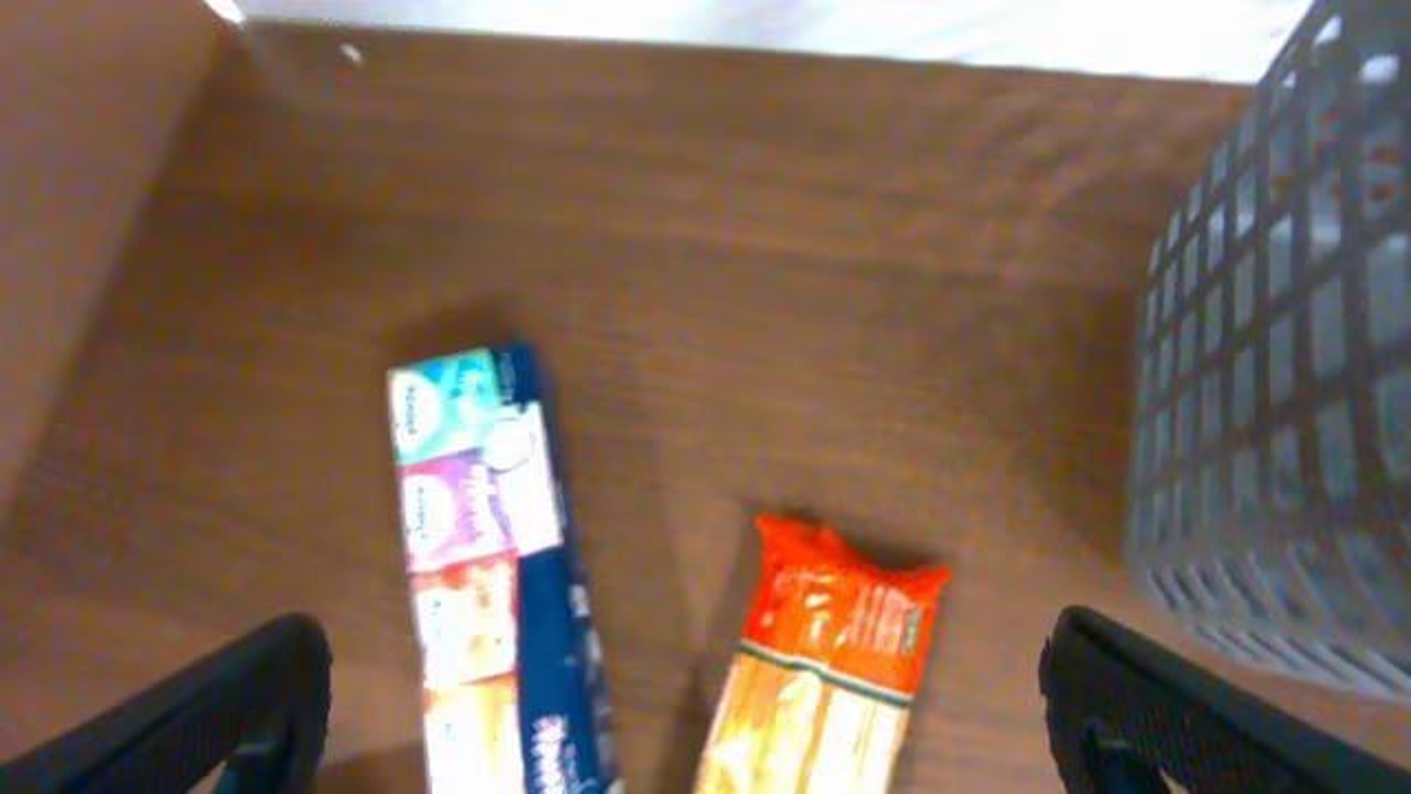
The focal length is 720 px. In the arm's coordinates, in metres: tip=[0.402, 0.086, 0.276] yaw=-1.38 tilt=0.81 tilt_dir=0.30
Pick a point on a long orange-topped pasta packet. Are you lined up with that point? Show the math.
Long orange-topped pasta packet: at (830, 660)
Going straight down, the gripper lands at: (766, 655)
Offset right in the image: about 0.028 m
Offset up in the image: about -0.001 m
Image right, in the arm's axes = (cos(yaw), sin(yaw)) = (cos(-1.38), sin(-1.38)) = (0.190, -0.982)
Image up, in the arm's axes = (-sin(yaw), cos(yaw)) = (0.982, 0.190)
Move = offset right * image right + offset up * image up = 0.028 * (0.190, -0.982) + (-0.001) * (0.982, 0.190) = (0.004, -0.028) m
Goal = tip + move = (0.402, 0.086) + (0.004, -0.028) = (0.406, 0.058) m
Length of the move = sqrt(0.004^2 + (-0.028)^2) = 0.028 m
Lined up (within 0.02 m)? 0.028 >= 0.02, so no
